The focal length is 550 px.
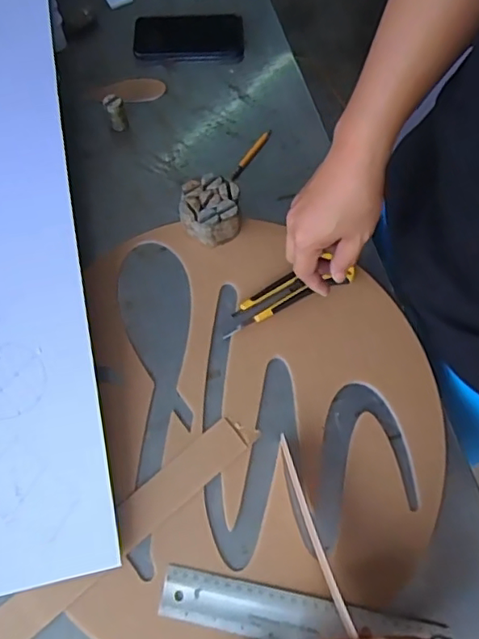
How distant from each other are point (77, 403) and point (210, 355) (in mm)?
148

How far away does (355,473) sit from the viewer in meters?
0.594

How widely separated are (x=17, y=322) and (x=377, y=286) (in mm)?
400

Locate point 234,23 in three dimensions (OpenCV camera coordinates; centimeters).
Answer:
(-0.6, -44.7, 76.8)

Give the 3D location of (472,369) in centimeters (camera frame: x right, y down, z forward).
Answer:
(23.3, 4.4, 58.6)

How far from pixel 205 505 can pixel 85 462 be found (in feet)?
0.413

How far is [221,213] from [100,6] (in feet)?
1.406

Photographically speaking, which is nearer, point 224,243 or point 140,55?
point 224,243

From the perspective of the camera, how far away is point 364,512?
1.908ft

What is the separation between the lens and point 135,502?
22.75 inches

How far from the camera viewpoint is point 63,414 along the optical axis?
57.7 centimetres

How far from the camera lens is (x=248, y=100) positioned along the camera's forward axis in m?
0.732

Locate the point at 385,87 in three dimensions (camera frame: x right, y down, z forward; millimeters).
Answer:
(119, -189, 427)

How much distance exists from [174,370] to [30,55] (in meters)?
0.506

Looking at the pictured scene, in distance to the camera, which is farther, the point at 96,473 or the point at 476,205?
the point at 96,473

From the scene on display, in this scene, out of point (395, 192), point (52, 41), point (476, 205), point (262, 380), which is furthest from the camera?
point (52, 41)

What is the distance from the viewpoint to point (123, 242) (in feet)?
2.180

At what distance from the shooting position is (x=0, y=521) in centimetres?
56.0

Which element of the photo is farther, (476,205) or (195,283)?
(195,283)

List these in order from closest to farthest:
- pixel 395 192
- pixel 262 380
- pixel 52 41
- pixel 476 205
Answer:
pixel 476 205 → pixel 395 192 → pixel 262 380 → pixel 52 41

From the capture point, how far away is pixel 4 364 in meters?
0.578

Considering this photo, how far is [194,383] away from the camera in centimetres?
61.5

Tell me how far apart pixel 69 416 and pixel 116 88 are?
1.470ft
